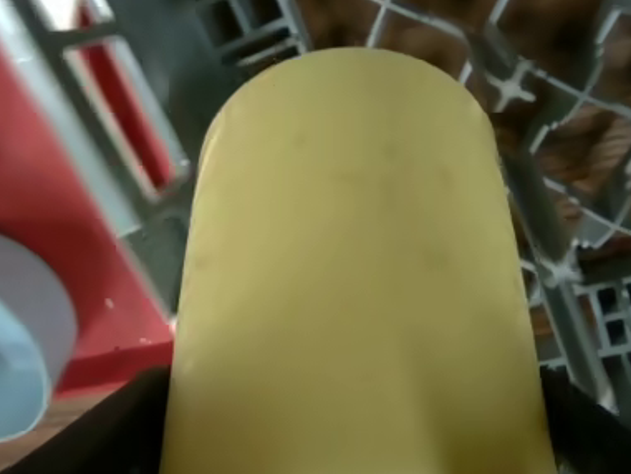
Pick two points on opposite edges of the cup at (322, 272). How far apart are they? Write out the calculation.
Actual size ≈ 5.7 cm
Opposite edges: (184, 272), (519, 272)
Size in pixels = 519 - 184 = 335 px
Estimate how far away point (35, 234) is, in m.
0.275
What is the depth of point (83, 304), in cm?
29.0
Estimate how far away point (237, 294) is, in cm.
7.9
